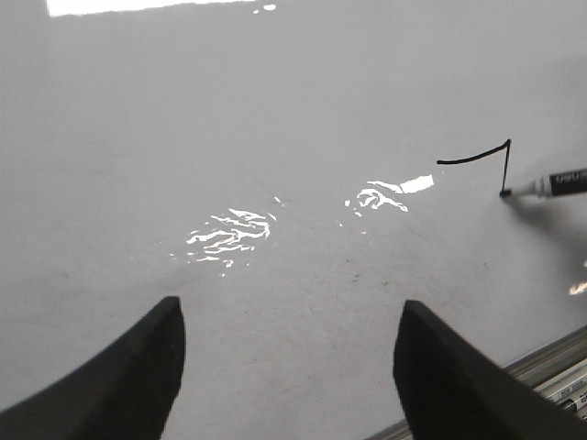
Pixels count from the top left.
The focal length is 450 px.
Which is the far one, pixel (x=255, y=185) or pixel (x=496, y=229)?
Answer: Pixel (x=496, y=229), by depth.
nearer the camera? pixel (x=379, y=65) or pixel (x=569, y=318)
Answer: Pretty sure it's pixel (x=379, y=65).
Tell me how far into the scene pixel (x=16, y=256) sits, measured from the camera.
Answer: The depth is 7.5 inches.
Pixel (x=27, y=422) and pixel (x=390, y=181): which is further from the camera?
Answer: I think pixel (x=390, y=181).
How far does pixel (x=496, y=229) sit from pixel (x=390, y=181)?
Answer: Estimated: 3.5 inches.
